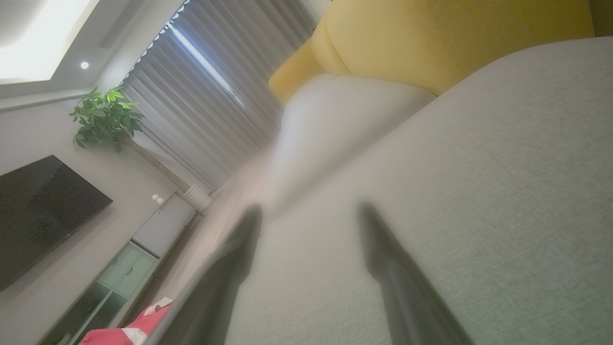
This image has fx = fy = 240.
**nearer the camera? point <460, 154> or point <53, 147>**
point <460, 154>

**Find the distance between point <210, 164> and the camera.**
3.93 m

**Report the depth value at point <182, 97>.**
3.46 m

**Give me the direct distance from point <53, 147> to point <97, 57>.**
1.42 m

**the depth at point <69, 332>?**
1.57 m

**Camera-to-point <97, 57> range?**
2.96 m

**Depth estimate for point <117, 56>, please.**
3.13 m

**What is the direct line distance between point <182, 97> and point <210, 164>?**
1.07 m

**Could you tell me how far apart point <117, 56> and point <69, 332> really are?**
3.39 m

